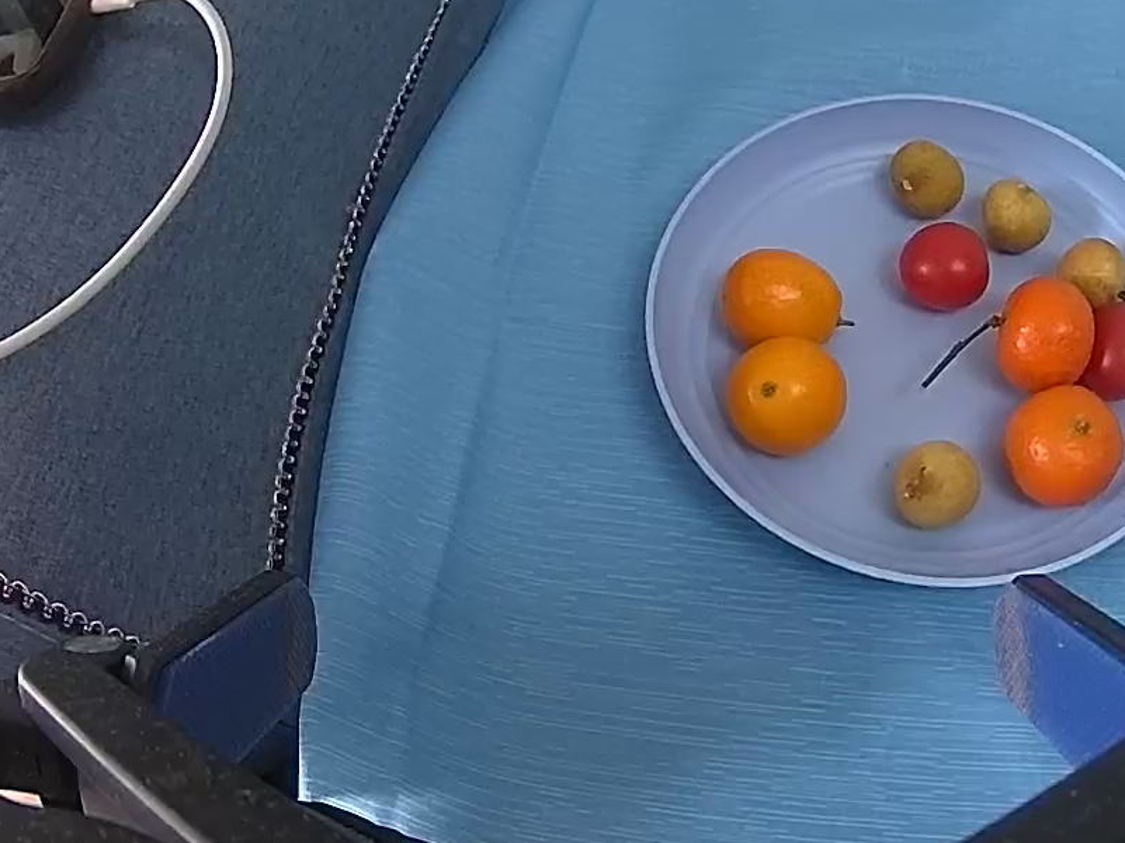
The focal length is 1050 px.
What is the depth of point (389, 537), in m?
0.299
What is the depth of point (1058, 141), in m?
0.366
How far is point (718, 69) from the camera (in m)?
0.430
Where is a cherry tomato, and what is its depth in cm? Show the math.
Position in the image: (944, 263)
Opposite edges: (899, 266), (989, 266)
Span in the image = 989 − 899 = 90 px
Real span ≈ 3.1 cm
Distance = focal length × real span ÷ span in the image = 1050 × 3.1 ÷ 90 = 36.2 cm
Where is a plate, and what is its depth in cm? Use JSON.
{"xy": [804, 187], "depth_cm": 38.0}
